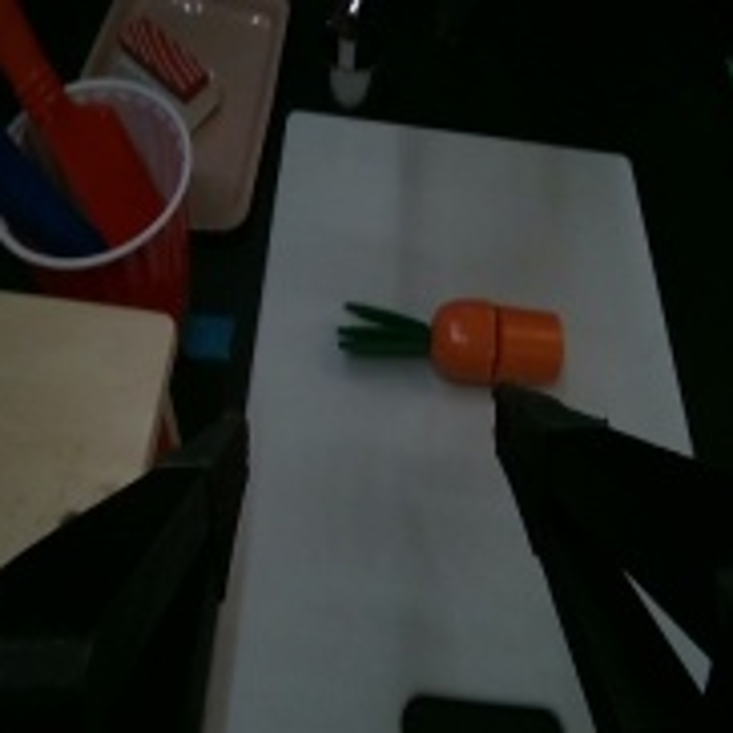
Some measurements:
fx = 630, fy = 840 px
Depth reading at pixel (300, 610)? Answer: I'd say 323 mm.
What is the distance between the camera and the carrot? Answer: Estimated at 362 mm.
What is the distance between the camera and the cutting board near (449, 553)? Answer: It's roughly 341 mm from the lens.
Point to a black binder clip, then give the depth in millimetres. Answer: No black binder clip in view, so I can't say.
